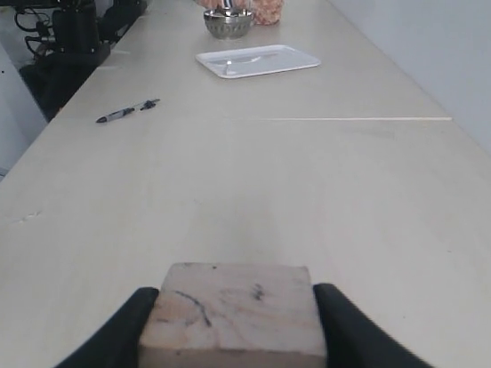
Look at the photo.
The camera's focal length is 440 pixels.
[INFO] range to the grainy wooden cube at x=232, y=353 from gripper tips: 0.04 meters
